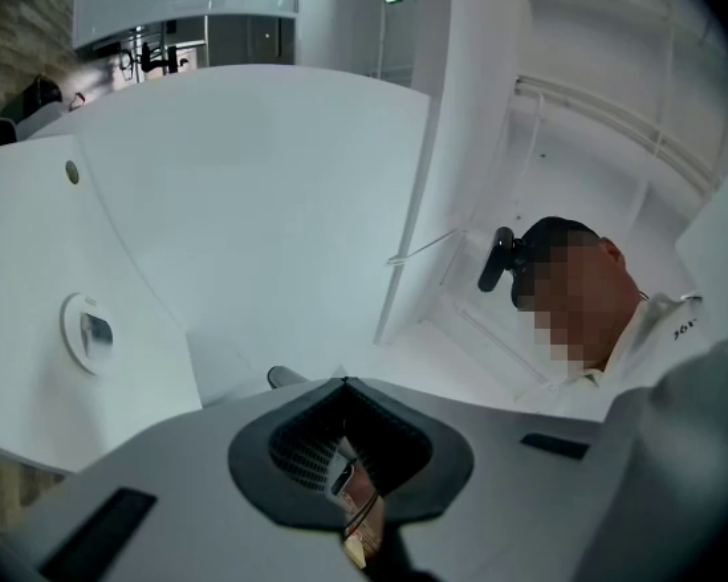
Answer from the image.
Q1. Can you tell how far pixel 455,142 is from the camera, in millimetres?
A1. 1090 millimetres

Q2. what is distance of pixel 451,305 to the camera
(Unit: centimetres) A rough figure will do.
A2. 261 centimetres

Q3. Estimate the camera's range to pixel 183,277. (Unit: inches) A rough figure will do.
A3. 23 inches

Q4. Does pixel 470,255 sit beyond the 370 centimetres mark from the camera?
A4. nope

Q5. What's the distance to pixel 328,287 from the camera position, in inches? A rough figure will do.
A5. 47 inches

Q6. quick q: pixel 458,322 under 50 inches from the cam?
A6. nope

